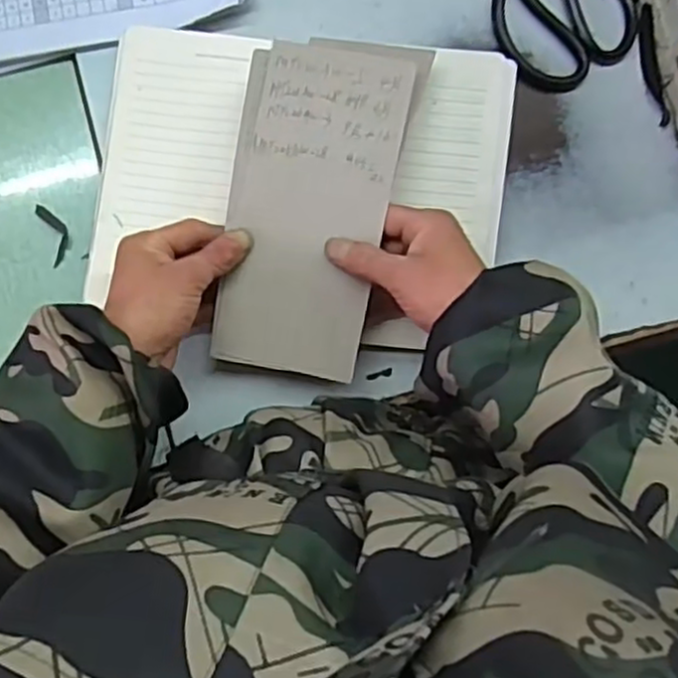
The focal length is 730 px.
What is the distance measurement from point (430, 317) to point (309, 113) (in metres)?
0.15

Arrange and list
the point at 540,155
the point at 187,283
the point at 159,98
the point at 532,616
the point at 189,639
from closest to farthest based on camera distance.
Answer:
the point at 532,616 → the point at 189,639 → the point at 187,283 → the point at 159,98 → the point at 540,155

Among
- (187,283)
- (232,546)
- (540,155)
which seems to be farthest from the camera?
(540,155)

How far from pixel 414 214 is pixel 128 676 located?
1.028 feet

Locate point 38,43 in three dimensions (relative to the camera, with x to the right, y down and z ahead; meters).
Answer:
(-0.218, -0.215, 0.492)

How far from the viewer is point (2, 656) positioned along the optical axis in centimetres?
20.5

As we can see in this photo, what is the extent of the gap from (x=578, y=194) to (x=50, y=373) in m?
0.39

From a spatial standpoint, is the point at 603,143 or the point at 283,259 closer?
the point at 283,259

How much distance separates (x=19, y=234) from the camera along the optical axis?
19.80 inches

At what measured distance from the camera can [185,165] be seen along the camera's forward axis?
0.50 meters

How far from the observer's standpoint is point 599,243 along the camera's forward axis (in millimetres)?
545

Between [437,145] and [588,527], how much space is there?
12.36 inches

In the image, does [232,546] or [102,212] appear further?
[102,212]

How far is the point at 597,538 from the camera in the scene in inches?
9.94

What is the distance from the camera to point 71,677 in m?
0.21

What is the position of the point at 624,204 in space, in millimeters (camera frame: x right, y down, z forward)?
(208, -101, 546)

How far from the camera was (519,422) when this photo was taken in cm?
38.4

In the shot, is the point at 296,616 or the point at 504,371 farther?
the point at 504,371

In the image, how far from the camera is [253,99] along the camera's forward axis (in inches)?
18.00

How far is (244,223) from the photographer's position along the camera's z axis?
469mm

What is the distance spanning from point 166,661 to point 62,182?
1.253 ft

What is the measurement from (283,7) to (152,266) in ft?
0.77

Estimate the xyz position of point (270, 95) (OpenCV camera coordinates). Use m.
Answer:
(-0.044, -0.158, 0.455)
